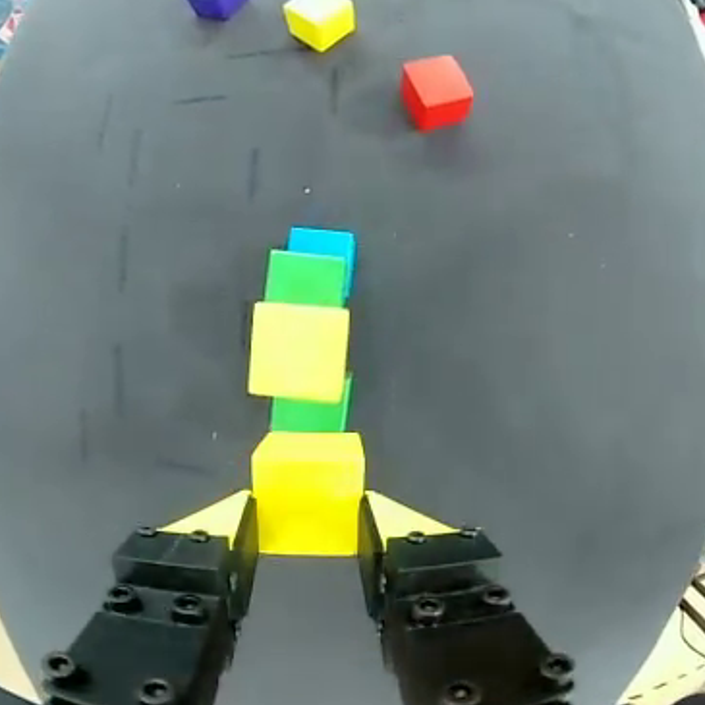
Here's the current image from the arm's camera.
For the small matte yellow cube at (x=298, y=342), the width is 3 centimeters.
Relative to the camera, the small matte yellow cube at (x=298, y=342) sits at a depth of 13 centimeters.
